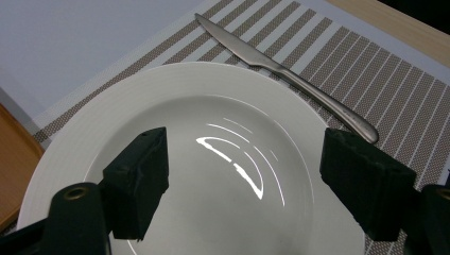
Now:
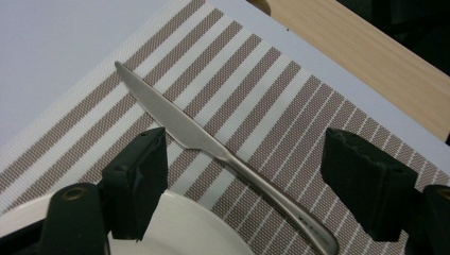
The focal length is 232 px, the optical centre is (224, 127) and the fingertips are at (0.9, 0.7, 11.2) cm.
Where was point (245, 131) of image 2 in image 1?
[296, 56]
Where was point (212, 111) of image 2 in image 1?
[270, 42]
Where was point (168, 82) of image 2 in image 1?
[234, 26]
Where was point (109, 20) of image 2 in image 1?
out of view
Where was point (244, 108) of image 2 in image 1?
[294, 42]
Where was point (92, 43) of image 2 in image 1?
[179, 3]
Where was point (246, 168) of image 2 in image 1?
[298, 79]
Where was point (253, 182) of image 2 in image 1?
[304, 88]
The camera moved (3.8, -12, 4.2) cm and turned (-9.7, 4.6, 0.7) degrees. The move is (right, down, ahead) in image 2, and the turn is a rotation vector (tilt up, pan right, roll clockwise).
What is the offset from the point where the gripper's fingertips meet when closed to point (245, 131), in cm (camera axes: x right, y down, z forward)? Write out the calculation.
Same point in image 1: (296, 56)
Lens distortion: small
Without the rotation = (296, 56) rotated by (9.7, -4.6, -0.7) degrees = (279, 12)
Disparity in y = 12 - 131 = -119 px
Pixels from centre = 12 - 127 = -115 px
Depth = (focal length * move down - pixels from centre * move ahead) / disparity = (232 * (-12) - (-115) * 4.2) / (-119) = (-2784 - (-483)) / (-119) = -2301 / (-119) = 19.3 cm
Right of the camera = (x - centre x) * depth / focal length = (245 - 224) * 19.3 / 232 = 1.7 cm
Down from the camera = (y - centre y) * depth / focal length = (131 - 127) * 19.3 / 232 = 0.3 cm
From the fingertips = (right, down, depth) - fingertips = (1.7, 0.3, 19.3) - (0.9, 0.7, 11.2) = (0.8, -0.4, 8.1) cm
Would the fingertips close on that exact spot? no
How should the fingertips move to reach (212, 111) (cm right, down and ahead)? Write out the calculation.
Same point in image 1: (270, 42)
Lens distortion: small
Without the rotation = (270, 42) rotated by (9.7, -4.6, -0.7) degrees = (252, -5)
Disparity in y = -5 - 111 = -116 px
Pixels from centre = -5 - 127 = -132 px
Depth = (focal length * move down - pixels from centre * move ahead) / disparity = (232 * (-12) - (-132) * 4.2) / (-116) = (-2784 - (-554.4)) / (-116) = -2229.6 / (-116) = 19.2 cm
Right of the camera = (x - centre x) * depth / focal length = (212 - 224) * 19.2 / 232 = -1.0 cm
Down from the camera = (y - centre y) * depth / focal length = (111 - 127) * 19.2 / 232 = -1.3 cm
From the fingertips = (right, down, depth) - fingertips = (-1.0, -1.3, 19.2) - (0.9, 0.7, 11.2) = (-1.9, -2.0, 8.0) cm
Would the fingertips close on that exact spot? no
